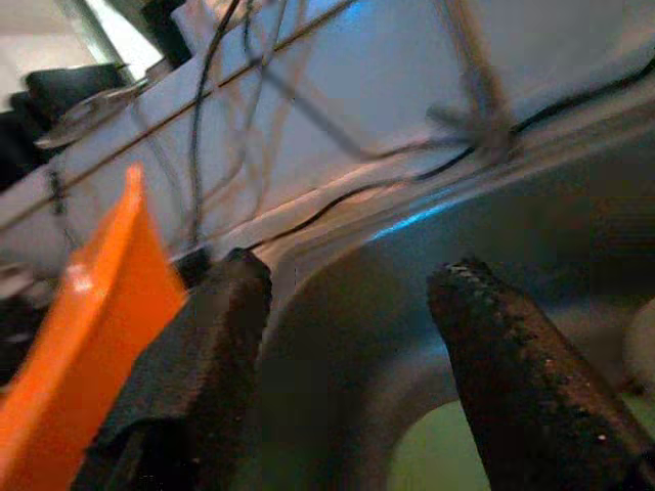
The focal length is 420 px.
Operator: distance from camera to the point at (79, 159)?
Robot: ~54.1 cm
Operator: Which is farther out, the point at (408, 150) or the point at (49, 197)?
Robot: The point at (49, 197)
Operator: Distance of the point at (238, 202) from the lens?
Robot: ~54.0 cm
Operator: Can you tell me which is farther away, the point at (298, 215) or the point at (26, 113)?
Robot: The point at (26, 113)
